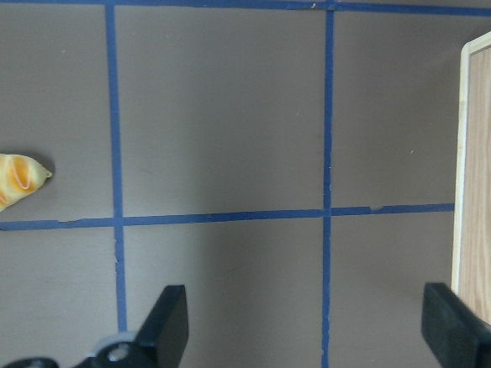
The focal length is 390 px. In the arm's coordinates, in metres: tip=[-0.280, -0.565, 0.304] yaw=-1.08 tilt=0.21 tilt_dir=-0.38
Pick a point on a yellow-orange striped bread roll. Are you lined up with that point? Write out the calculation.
Yellow-orange striped bread roll: at (23, 176)
Spot straight below the gripper: (250, 215)
Gap right in the image ≈ -0.229 m
Gap up in the image ≈ 0.050 m
Image right, in the arm's axes = (cos(yaw), sin(yaw)) = (cos(-1.08), sin(-1.08)) = (0.471, -0.882)
Image up, in the arm's axes = (-sin(yaw), cos(yaw)) = (0.882, 0.471)
Move = gap right × image right + gap up × image up = -0.229 × (0.471, -0.882) + 0.050 × (0.882, 0.471) = (-0.064, 0.226) m
Target = tip + move = (-0.280, -0.565) + (-0.064, 0.226) = (-0.344, -0.339) m
Distance to move = √((-0.064)² + 0.226²) = 0.235 m
Lined up (within 0.02 m)? 0.235 ≥ 0.02, so no
